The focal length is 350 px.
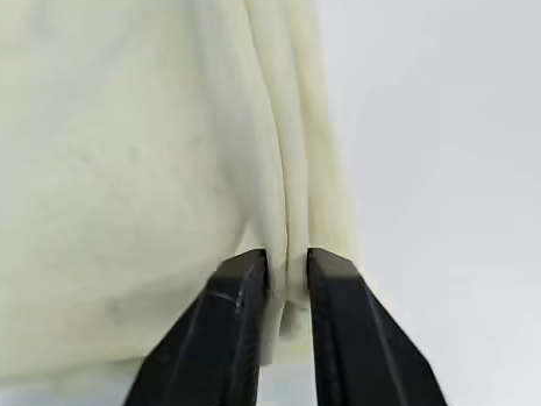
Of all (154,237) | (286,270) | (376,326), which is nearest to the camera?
(376,326)

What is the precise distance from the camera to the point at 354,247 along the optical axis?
0.11m

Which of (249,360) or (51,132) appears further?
(51,132)

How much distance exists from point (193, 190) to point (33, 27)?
0.382 ft

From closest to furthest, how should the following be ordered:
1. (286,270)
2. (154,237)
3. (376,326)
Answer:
(376,326) → (286,270) → (154,237)

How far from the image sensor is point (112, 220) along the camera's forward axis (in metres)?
0.14

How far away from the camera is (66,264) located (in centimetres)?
13.8

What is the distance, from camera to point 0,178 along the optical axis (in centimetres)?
15.5

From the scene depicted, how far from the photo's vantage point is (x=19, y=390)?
0.13m

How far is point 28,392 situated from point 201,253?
8.5cm

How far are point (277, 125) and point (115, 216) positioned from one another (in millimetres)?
73

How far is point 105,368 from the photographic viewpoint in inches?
4.88

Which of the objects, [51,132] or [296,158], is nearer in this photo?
[296,158]

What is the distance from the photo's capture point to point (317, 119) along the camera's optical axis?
0.399ft

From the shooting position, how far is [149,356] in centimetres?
6.1

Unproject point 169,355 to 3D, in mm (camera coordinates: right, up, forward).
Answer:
(-18, -27, 60)

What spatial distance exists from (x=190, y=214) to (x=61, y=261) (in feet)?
0.18

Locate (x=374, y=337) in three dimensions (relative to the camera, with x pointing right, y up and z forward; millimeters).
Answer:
(18, -24, 59)

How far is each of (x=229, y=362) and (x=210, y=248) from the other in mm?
65

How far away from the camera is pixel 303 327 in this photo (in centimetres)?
9.6

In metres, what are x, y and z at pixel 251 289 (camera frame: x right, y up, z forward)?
(-0.004, -0.018, 0.073)

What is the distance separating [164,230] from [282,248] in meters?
0.06
